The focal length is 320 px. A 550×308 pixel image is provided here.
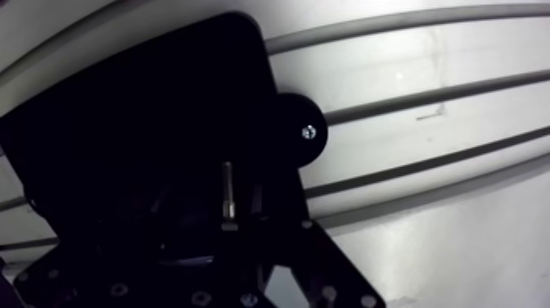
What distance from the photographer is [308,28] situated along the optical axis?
0.507 feet

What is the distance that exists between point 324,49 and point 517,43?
13.8 cm

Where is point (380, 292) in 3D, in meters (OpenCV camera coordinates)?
(0.099, 0.117, 0.255)

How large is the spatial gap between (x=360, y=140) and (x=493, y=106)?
0.103 m

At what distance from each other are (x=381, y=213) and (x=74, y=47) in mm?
233

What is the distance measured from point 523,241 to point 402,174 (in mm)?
179

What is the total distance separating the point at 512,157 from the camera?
19.8 cm

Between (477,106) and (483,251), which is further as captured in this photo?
(483,251)

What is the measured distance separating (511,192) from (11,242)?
484mm

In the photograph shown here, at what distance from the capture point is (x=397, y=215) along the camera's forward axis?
0.693 ft

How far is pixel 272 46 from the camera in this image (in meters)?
0.163

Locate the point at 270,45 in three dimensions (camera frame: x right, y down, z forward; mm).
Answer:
(-1, -64, 163)

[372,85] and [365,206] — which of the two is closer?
[372,85]

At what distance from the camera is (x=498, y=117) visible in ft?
0.590

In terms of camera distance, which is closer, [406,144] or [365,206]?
[406,144]

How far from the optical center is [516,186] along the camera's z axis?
198 millimetres

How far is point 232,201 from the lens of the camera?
191mm

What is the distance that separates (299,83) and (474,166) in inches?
5.86

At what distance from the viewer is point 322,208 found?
218mm

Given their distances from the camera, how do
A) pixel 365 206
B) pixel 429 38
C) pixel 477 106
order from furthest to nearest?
pixel 365 206, pixel 477 106, pixel 429 38

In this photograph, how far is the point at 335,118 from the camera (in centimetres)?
18.5

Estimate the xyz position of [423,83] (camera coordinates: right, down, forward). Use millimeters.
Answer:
(91, -48, 169)

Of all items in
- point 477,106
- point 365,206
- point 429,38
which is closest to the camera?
point 429,38
